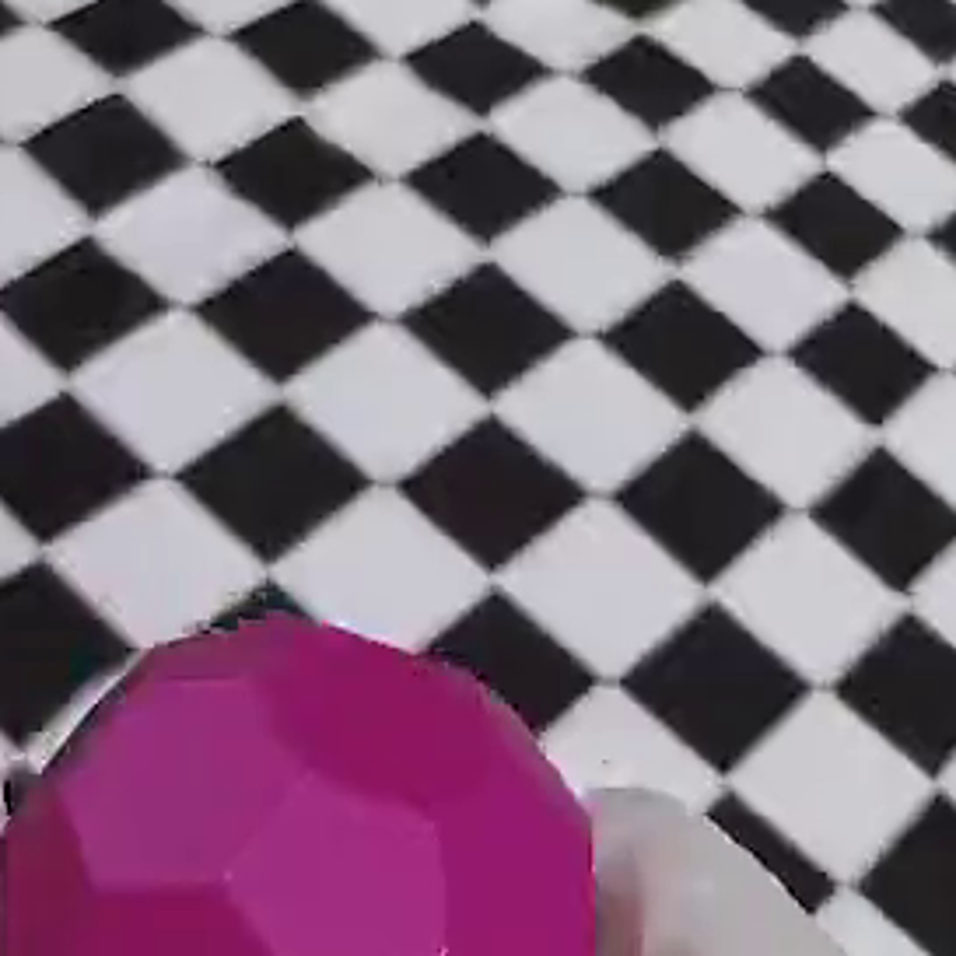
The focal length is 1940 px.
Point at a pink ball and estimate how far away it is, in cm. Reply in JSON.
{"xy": [302, 866], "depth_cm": 10.8}
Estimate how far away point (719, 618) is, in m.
0.25
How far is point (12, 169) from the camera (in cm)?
27.3
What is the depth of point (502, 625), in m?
0.24
